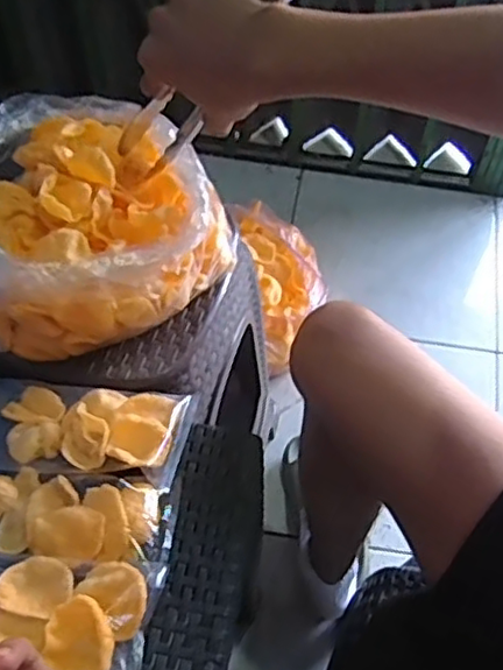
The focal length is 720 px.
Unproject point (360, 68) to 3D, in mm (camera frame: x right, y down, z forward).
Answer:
(68, -162, 464)

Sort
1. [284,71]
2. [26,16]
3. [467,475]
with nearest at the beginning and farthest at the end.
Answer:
[284,71], [467,475], [26,16]

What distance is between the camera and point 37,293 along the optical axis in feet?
1.925

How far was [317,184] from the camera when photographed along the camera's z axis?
141.9 cm

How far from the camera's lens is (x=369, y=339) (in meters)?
0.591

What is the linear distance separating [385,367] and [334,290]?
68.9 centimetres

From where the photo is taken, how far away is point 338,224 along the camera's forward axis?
1.360m

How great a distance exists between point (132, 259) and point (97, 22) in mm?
848

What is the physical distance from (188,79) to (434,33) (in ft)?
0.549

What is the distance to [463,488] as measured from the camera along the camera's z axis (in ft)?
1.757

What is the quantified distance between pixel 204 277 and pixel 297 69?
0.250 m

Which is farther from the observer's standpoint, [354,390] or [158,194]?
[158,194]

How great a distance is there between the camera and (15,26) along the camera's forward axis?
1.339 meters

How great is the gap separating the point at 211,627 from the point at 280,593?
447 millimetres

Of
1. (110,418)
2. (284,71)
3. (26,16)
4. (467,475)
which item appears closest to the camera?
(284,71)

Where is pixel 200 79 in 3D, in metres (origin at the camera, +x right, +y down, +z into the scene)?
(-0.033, -0.168, 0.510)

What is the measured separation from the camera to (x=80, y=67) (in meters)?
1.360

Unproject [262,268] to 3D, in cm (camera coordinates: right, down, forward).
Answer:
(1.8, -9.9, 113.0)

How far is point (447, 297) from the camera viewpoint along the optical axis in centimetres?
129.0

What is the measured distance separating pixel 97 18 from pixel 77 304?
2.801 ft

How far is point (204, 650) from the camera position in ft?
1.688

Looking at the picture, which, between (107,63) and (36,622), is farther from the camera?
(107,63)

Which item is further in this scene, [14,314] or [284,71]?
[14,314]
